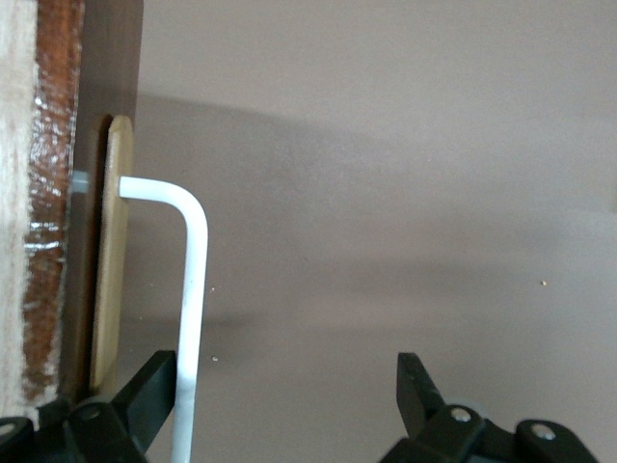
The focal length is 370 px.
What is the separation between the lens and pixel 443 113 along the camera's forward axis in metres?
0.326

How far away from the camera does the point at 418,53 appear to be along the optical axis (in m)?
0.317

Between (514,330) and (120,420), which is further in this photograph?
(514,330)

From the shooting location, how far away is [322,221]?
0.999ft

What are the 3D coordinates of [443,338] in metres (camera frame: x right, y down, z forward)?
(0.121, 0.094, 0.340)

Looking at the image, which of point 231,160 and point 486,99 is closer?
point 231,160

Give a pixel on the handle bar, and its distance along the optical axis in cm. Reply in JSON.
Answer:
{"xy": [193, 289], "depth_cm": 12.7}

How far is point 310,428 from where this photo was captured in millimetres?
313

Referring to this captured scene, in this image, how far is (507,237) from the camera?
351 mm

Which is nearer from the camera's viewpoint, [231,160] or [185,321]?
[185,321]

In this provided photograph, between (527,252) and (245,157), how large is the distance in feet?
0.918

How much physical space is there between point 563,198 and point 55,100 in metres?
0.414

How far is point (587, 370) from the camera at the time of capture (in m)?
0.387

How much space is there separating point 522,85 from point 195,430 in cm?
41.3

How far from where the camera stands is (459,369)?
347 mm

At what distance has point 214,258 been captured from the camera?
0.935 feet

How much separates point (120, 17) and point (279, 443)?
1.008 ft

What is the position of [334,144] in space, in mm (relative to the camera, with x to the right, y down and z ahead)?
(18, -74, 303)
